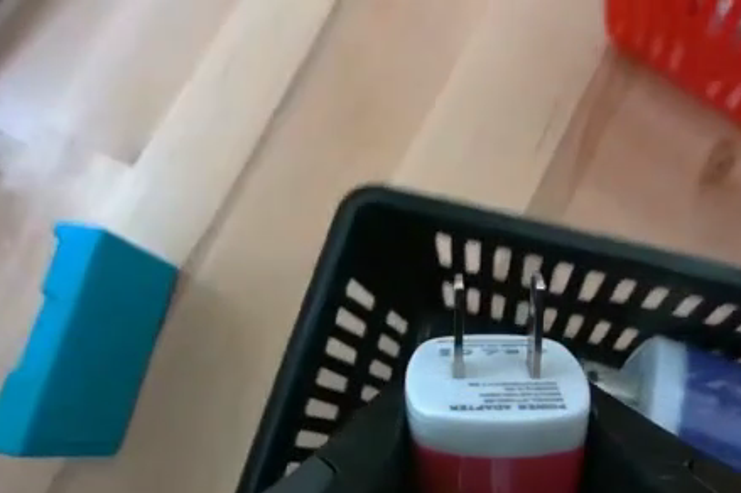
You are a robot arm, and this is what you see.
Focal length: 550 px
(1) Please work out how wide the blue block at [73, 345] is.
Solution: Roughly 3.3 centimeters.
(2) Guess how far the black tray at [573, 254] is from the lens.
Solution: Roughly 11.1 centimeters from the viewpoint.
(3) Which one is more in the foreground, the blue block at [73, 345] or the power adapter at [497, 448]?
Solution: The power adapter is closer to the camera.
